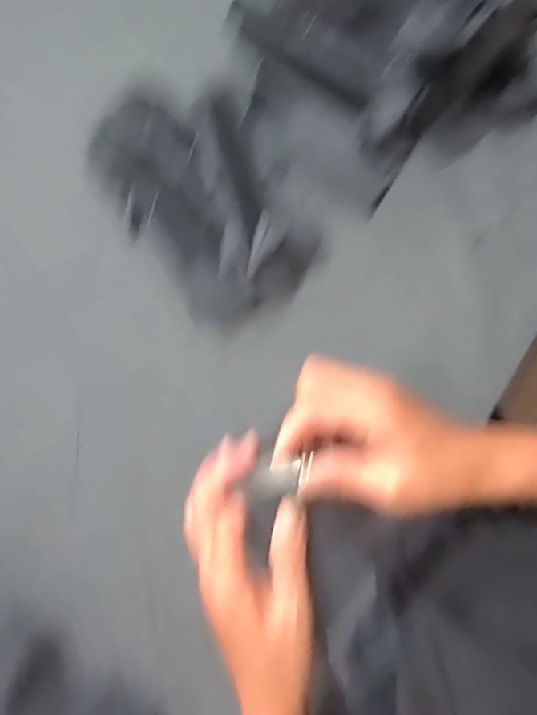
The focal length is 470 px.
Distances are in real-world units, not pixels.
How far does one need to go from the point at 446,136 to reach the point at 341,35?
136 mm

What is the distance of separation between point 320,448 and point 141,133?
1.032ft

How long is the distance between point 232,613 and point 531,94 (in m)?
0.49

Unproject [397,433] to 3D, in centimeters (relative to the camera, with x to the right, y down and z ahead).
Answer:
(7.1, 4.0, 26.8)

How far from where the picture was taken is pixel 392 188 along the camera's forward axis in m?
0.43

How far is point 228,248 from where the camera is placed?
0.38 metres

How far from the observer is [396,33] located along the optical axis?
1.190 ft

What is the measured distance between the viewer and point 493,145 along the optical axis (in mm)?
428

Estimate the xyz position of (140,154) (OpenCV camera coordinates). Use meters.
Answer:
(-0.114, -0.183, 0.400)

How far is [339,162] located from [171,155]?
0.515 ft

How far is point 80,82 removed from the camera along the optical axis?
61.1 centimetres

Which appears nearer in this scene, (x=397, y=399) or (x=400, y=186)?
(x=397, y=399)

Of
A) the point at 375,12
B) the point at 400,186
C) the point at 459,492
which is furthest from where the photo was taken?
the point at 400,186

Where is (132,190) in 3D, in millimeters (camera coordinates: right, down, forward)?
(-120, -150, 400)

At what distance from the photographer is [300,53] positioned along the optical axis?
1.365 feet

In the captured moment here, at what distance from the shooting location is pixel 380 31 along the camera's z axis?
1.211ft

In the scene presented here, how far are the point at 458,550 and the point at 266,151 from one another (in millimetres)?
365

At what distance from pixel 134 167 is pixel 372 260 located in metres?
0.23

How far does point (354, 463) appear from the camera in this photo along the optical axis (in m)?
0.27

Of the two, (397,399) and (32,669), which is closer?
(397,399)

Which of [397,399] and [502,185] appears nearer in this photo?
[397,399]

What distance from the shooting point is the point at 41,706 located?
368 millimetres

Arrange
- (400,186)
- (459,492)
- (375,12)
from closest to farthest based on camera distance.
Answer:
(459,492)
(375,12)
(400,186)
